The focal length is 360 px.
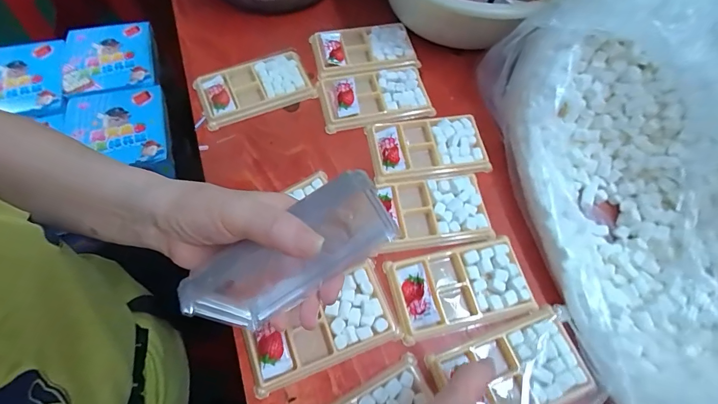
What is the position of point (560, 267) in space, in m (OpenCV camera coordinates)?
(0.196, 0.063, 0.348)

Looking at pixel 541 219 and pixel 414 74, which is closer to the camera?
pixel 541 219

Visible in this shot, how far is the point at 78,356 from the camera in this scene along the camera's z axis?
0.257m

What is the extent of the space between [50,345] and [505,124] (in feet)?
1.527

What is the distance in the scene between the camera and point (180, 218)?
0.228m

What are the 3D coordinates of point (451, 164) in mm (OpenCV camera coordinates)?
(106, -43, 412)

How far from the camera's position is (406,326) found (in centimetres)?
33.7

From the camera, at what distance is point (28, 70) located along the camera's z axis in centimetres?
62.7

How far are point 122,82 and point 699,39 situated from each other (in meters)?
0.790

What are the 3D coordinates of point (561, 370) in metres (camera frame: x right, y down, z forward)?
(0.183, 0.152, 0.325)

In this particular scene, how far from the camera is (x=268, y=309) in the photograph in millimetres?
283

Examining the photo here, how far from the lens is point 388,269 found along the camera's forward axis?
1.184 feet

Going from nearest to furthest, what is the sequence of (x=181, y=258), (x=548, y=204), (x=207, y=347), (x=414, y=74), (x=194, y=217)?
(x=194, y=217) < (x=181, y=258) < (x=548, y=204) < (x=414, y=74) < (x=207, y=347)

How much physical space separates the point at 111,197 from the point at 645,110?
516mm

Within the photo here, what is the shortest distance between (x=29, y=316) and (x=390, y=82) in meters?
0.406

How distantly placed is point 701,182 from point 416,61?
337 millimetres

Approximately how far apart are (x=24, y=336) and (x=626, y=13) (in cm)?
54.2

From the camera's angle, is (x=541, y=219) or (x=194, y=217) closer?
(x=194, y=217)

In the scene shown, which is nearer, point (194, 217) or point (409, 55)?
point (194, 217)

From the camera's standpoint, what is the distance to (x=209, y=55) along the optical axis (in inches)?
19.51

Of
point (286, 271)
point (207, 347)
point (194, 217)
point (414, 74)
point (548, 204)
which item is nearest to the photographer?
point (194, 217)

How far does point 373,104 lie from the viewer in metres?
0.455

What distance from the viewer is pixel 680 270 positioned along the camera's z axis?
1.106ft
